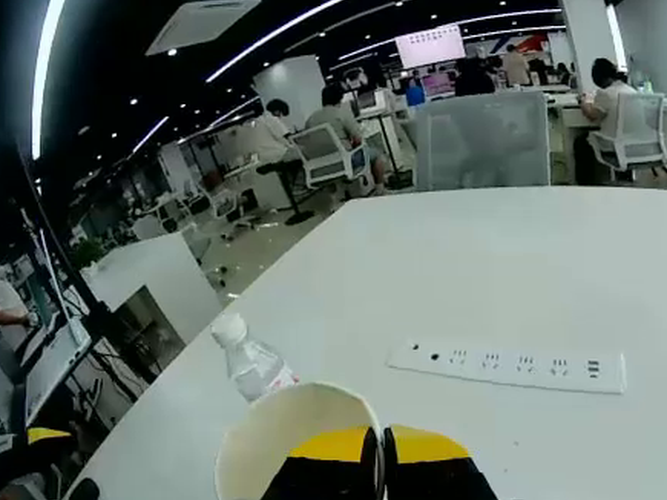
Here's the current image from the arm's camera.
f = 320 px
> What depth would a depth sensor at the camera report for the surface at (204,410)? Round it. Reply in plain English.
Somewhere near 44 centimetres.
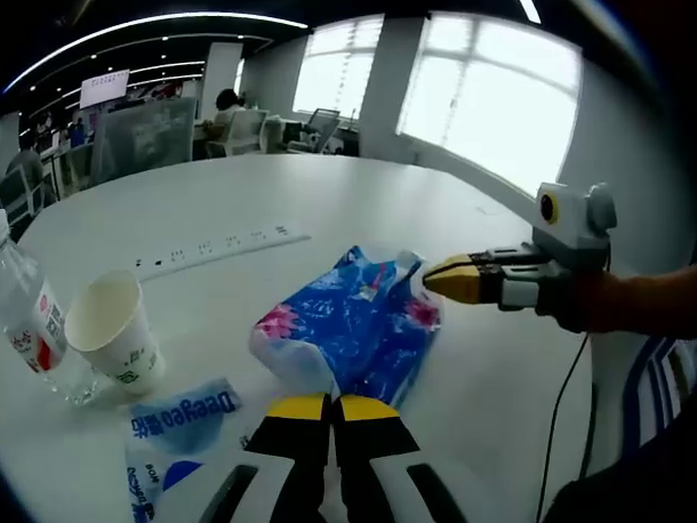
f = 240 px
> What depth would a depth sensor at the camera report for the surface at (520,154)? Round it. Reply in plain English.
Somewhere near 145 centimetres.
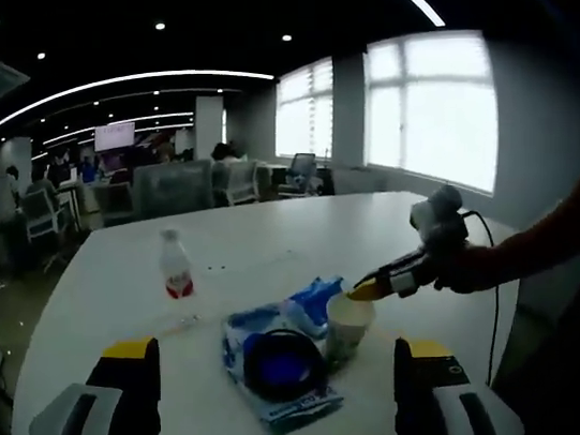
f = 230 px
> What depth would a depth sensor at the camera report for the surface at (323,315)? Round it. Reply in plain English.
Somewhere near 35 centimetres.
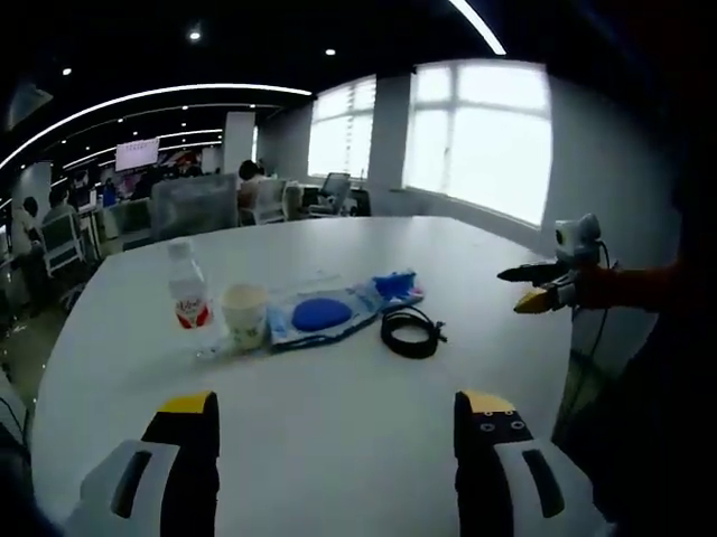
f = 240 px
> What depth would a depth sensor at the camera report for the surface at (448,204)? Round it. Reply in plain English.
Somewhere near 221 centimetres.
